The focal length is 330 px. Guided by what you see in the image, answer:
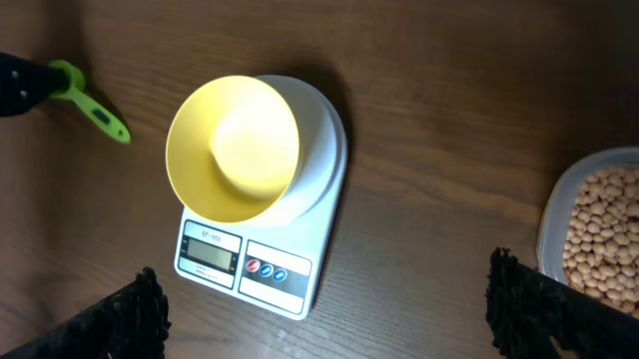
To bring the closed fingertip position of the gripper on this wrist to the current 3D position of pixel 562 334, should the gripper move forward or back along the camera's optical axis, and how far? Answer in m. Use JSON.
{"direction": "back", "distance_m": 0.032}

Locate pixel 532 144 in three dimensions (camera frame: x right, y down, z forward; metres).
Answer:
(0.185, -0.029, 0.275)

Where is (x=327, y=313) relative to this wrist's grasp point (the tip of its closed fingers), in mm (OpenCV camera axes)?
(11, 95, 214)

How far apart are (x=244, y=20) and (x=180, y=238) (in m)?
0.247

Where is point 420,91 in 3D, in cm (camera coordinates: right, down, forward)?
(9.8, -8.1, 30.3)

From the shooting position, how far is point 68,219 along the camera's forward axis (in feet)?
1.320

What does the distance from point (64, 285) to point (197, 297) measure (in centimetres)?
18.9

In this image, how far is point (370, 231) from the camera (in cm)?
30.4

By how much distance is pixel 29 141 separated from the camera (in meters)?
0.430

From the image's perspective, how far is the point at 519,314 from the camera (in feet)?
0.243

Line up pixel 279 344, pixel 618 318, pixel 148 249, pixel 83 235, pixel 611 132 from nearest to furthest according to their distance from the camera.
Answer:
pixel 618 318 → pixel 611 132 → pixel 279 344 → pixel 148 249 → pixel 83 235

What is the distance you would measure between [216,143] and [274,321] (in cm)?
18.5

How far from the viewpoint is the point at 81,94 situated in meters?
0.388

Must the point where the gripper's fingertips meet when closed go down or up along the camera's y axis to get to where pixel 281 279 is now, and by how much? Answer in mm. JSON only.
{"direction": "down", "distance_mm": 61}

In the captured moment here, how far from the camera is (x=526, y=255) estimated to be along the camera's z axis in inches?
10.62

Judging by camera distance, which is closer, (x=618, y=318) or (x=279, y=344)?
(x=618, y=318)

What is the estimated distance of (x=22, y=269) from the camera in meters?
0.416

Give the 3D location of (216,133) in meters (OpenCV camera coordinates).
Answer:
(-0.094, -0.042, 0.303)

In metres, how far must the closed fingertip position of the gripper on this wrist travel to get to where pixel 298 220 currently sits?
0.205

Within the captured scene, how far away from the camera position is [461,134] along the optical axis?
29.1 centimetres

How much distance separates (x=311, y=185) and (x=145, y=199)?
0.214 metres

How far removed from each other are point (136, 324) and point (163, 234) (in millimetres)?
306

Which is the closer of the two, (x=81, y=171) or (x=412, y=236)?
(x=412, y=236)

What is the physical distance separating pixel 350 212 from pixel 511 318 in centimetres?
23.3

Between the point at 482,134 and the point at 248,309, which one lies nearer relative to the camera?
the point at 482,134

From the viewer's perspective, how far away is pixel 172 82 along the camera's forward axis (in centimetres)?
37.7

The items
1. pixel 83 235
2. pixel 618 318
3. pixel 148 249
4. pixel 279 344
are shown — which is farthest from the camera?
pixel 83 235
